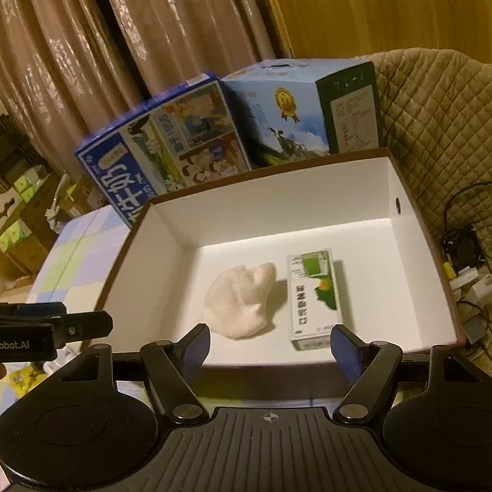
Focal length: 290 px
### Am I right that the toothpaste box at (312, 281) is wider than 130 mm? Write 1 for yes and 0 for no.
0

